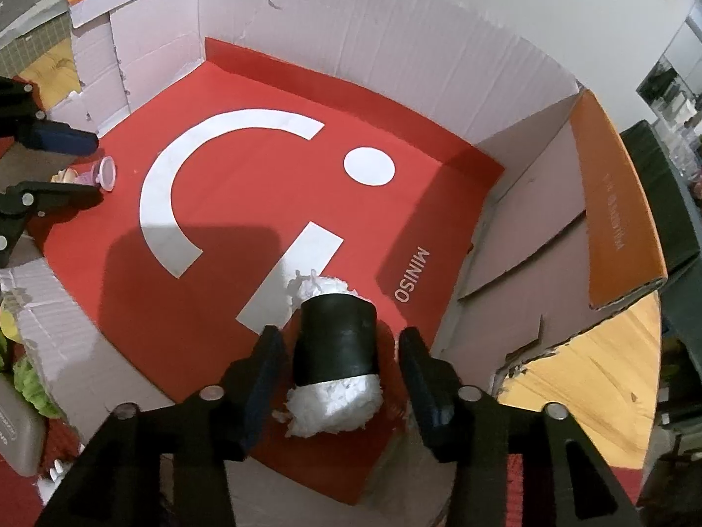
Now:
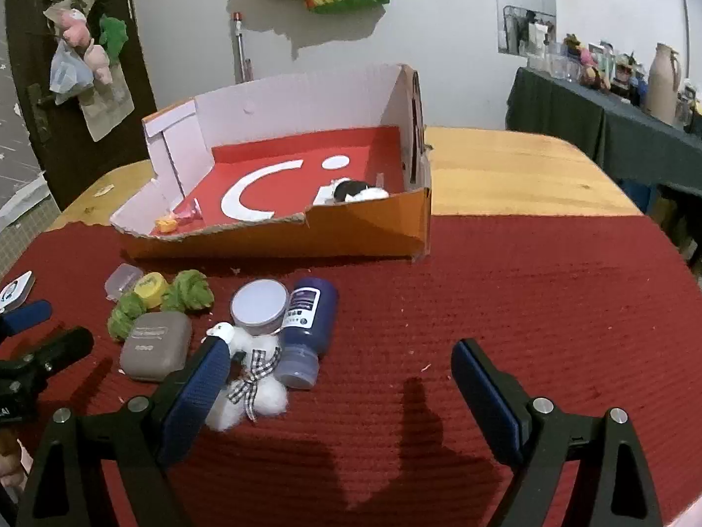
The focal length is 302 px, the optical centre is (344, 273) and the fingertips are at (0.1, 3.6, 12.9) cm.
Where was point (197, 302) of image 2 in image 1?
[39, 408]
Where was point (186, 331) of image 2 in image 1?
[36, 445]
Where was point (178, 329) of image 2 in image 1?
[26, 439]
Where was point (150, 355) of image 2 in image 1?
[8, 451]
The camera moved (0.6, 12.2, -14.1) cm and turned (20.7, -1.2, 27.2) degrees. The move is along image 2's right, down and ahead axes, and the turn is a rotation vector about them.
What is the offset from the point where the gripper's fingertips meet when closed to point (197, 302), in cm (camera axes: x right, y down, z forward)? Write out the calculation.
Same point in image 1: (39, 408)
Lens distortion: too large to triangulate
Estimated depth: about 18.2 cm
Right of the camera: about -9.7 cm
Down from the camera: about 1.9 cm
Offset = (right, down, depth) - fingertips = (-9.7, 1.9, 18.2) - (0.1, 3.6, 12.9) = (-9.8, -1.7, 5.3) cm
If I closed now, would that point be between the fingertips? no
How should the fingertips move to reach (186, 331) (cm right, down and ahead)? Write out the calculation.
Same point in image 1: (36, 445)
Lens distortion: too large to triangulate
Estimated depth: about 16.6 cm
Right of the camera: about -9.7 cm
Down from the camera: about 3.6 cm
Offset = (right, down, depth) - fingertips = (-9.7, 3.6, 16.6) - (0.1, 3.6, 12.9) = (-9.8, 0.0, 3.7) cm
If I closed now, would that point be between the fingertips? no
